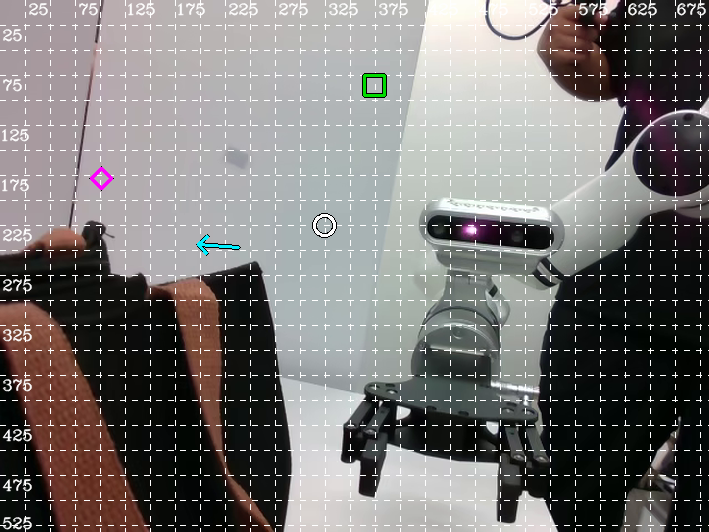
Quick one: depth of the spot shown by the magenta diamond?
0.849 m
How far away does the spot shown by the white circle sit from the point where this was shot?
0.827 m
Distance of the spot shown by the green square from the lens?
0.794 m
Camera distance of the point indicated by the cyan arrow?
0.846 m
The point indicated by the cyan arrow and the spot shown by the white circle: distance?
0.160 m
